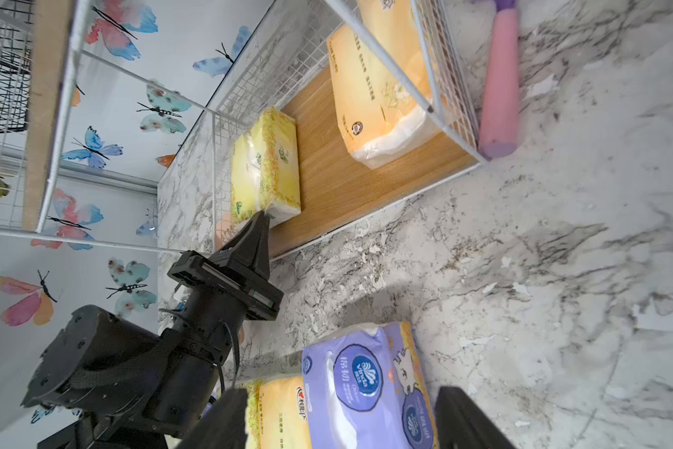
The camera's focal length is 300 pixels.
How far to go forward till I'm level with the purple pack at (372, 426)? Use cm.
7.6 cm

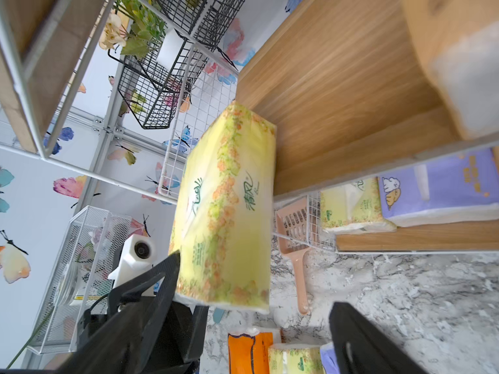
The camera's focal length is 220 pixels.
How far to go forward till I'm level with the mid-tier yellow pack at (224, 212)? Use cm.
5.6 cm

